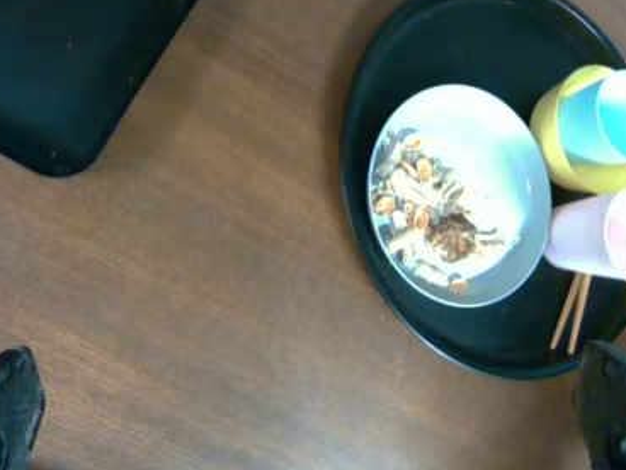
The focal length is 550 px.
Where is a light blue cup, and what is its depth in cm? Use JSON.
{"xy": [611, 120], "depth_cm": 48.0}
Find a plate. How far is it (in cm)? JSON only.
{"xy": [465, 133], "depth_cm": 48.2}
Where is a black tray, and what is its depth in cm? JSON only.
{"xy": [487, 33], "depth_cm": 51.6}
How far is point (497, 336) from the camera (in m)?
0.481
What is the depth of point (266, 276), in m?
0.410
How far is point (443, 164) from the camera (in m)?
0.467
